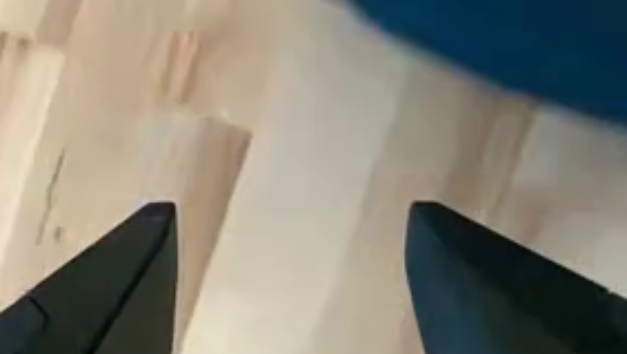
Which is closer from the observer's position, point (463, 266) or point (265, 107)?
point (463, 266)

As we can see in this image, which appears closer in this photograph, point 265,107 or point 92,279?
point 92,279

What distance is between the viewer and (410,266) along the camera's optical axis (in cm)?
10.9

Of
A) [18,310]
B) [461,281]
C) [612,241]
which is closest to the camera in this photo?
[18,310]

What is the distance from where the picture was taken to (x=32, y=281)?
29.6 cm

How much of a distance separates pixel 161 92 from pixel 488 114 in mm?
122

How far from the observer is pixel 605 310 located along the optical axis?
0.075m

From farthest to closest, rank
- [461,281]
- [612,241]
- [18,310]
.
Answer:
[612,241] → [461,281] → [18,310]

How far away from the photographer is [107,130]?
28.4cm

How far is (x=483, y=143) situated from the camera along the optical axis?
0.832ft

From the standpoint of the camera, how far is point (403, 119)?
0.259 meters

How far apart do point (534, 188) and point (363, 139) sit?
0.059 metres

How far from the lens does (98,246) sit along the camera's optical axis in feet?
0.283

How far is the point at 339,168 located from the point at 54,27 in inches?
5.19

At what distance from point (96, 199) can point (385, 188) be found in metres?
0.116

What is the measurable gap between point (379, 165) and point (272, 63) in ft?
0.178

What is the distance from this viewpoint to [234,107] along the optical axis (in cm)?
27.2

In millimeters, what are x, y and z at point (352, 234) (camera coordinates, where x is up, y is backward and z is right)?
(-20, -265, 13)

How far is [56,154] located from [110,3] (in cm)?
6.6

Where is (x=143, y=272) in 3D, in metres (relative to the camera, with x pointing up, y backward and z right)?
(-0.010, -0.079, -0.019)

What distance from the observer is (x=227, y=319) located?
0.912ft

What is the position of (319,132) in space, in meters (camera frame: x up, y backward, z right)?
(0.017, -0.265, 0.001)

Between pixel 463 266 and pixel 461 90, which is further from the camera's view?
pixel 461 90
